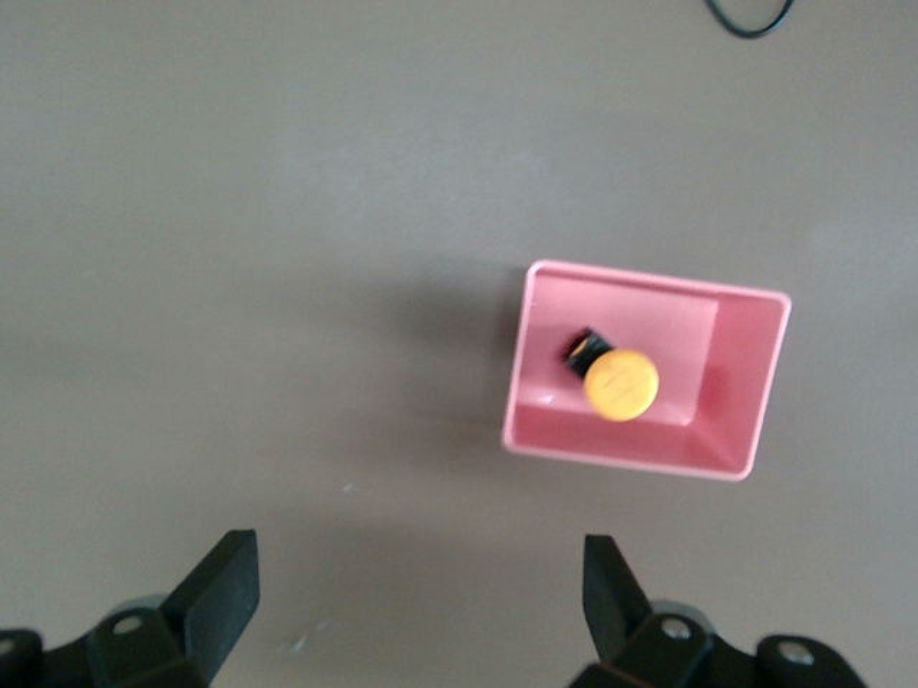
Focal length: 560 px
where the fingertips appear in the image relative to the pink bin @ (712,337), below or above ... below
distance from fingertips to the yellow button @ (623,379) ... 17.2 cm
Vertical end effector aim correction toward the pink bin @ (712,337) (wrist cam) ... up
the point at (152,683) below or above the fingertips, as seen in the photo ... below
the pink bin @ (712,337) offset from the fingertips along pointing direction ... 21.3 cm
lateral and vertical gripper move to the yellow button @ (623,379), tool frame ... right: 9.9 cm; up: 2.6 cm
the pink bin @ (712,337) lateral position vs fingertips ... right: 18.1 cm
